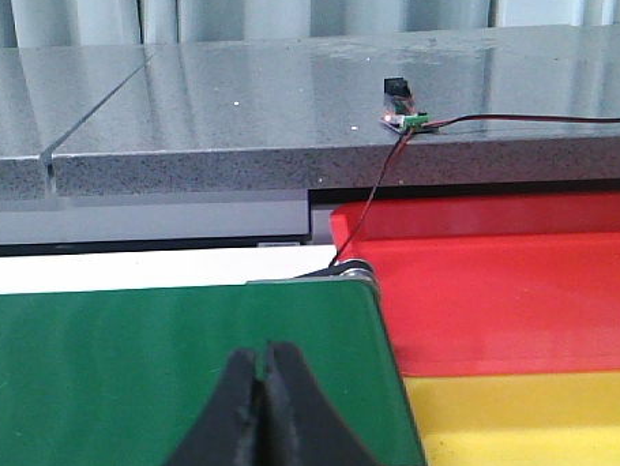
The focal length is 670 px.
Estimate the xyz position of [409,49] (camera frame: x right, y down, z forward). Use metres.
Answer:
(0.143, -0.264, 0.978)

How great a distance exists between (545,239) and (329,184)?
19.5 cm

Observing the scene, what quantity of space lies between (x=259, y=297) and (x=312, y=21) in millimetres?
887

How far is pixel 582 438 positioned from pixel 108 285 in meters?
0.361

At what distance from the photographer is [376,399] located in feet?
1.003

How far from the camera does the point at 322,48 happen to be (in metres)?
1.015

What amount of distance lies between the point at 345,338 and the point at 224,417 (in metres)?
0.265

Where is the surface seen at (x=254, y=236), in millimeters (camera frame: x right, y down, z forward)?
(-51, 3, 615)

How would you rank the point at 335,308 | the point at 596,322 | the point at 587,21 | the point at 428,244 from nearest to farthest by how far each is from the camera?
the point at 335,308 < the point at 596,322 < the point at 428,244 < the point at 587,21

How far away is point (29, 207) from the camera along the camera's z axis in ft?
1.919

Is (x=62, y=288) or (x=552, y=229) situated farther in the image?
(x=552, y=229)

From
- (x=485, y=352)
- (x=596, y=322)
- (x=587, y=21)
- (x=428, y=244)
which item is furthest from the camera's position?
(x=587, y=21)

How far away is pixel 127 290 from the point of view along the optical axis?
393 millimetres

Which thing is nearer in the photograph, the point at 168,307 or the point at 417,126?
the point at 168,307

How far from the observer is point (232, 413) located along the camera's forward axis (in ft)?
0.291

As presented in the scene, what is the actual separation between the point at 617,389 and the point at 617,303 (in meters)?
0.140

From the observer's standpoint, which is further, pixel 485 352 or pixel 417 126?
pixel 417 126

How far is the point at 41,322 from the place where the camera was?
1.200 feet

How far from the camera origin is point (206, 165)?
1.844 ft

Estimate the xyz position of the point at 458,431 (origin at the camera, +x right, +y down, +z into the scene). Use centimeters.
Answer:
(8.1, 10.9, 38.3)

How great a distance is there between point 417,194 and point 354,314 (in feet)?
0.844

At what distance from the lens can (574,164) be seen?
574mm

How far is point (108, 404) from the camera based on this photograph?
30.4cm
